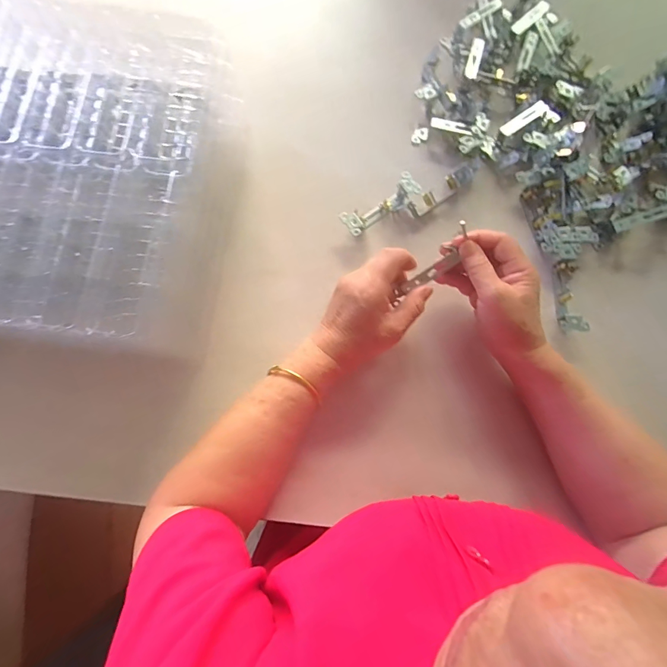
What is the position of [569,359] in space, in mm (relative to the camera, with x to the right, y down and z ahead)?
(289, 32, 462)

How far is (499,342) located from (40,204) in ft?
1.569

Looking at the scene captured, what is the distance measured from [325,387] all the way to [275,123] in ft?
1.233

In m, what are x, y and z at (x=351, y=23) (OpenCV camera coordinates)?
(0.027, -0.468, 0.568)

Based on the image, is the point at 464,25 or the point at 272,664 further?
the point at 464,25

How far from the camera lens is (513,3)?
0.544 metres

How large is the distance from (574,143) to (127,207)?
1.709ft

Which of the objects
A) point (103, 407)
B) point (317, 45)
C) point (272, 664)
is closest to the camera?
point (272, 664)

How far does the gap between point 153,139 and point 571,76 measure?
1.799ft

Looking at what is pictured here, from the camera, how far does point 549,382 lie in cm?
36.9

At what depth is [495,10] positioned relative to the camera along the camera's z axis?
510 mm

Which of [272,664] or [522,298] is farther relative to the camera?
[522,298]

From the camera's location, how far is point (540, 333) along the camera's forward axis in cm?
37.3

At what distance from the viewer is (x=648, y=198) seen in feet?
1.595

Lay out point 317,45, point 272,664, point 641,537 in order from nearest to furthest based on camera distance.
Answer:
point 272,664 → point 641,537 → point 317,45

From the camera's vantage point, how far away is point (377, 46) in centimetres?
55.6

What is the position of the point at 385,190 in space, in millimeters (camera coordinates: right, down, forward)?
(68, -189, 496)

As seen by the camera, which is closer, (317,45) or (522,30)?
(522,30)

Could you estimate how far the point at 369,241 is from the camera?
1.567 ft

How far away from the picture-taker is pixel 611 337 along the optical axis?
17.91 inches

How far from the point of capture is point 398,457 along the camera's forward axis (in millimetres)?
421

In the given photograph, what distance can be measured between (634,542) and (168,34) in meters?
0.678

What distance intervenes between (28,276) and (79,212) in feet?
0.253
